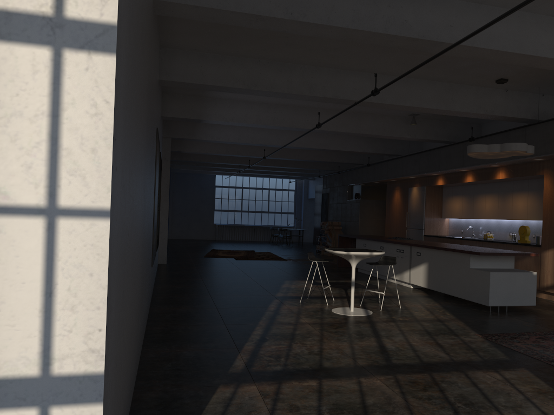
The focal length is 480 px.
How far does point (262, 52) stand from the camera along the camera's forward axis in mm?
7449

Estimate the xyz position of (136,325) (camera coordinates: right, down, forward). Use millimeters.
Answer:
(-1276, 853, 3791)

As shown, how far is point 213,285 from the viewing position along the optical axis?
9504 millimetres

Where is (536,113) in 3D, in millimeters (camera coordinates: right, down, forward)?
(4608, -2008, 9219)

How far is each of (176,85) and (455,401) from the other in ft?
20.3

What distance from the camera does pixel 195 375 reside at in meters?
4.20

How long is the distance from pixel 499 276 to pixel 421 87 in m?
3.55

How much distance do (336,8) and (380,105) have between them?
11.8 feet

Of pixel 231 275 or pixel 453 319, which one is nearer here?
pixel 453 319

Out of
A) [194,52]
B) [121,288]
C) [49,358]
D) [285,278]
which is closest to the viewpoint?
[49,358]

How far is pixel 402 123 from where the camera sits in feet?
38.3

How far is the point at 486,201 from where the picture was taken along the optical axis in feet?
39.2

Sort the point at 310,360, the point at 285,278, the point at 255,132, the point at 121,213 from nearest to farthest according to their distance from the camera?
the point at 121,213, the point at 310,360, the point at 285,278, the point at 255,132

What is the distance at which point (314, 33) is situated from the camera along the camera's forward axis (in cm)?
533

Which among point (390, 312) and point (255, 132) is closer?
point (390, 312)

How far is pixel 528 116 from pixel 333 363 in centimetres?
693

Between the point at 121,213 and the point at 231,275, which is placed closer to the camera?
the point at 121,213

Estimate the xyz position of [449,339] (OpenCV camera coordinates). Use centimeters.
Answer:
(186, 148, 584)

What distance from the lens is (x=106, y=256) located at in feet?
5.97

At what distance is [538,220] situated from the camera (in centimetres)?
1058

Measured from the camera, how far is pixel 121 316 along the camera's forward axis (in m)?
2.46

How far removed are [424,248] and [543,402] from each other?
5848mm

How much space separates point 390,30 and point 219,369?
3957 mm
